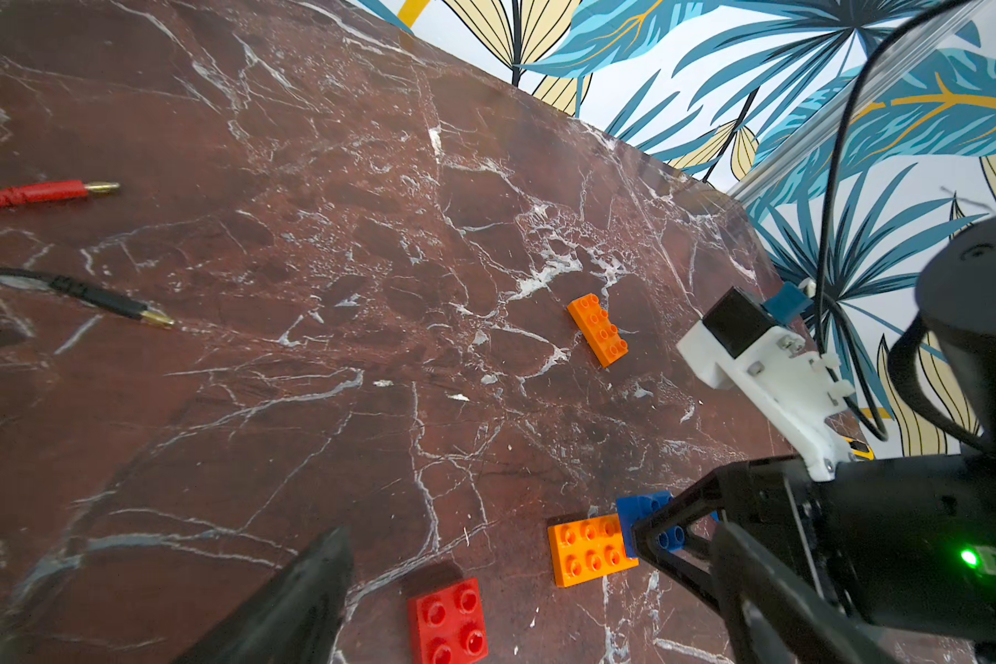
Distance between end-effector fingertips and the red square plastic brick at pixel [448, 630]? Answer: 121 mm
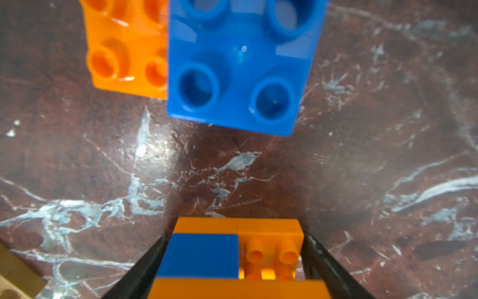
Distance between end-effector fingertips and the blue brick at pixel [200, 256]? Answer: 31 mm
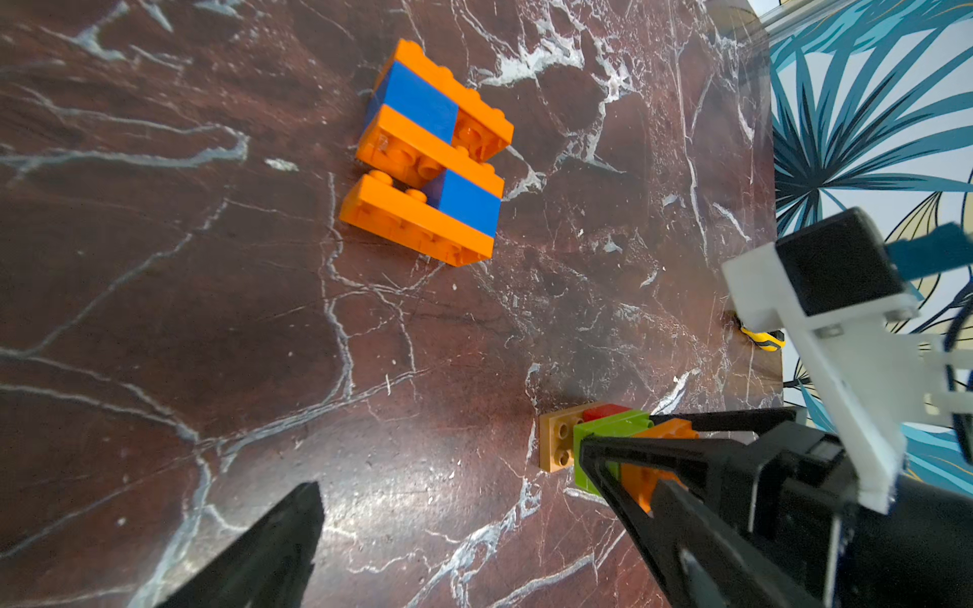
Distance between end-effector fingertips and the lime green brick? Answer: 143 mm
